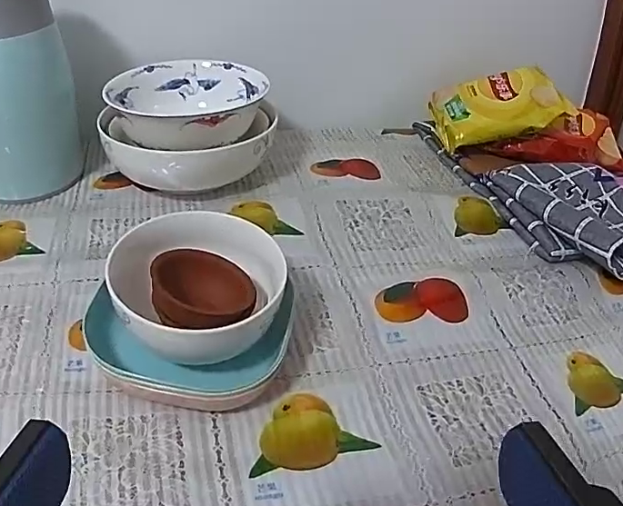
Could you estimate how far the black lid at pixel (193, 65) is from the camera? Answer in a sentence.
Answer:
No black lid in view, so I can't say.
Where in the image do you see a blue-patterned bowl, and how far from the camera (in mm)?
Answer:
(185, 100), 639 millimetres
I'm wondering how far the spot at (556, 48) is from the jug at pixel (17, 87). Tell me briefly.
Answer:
Roughly 755 millimetres.
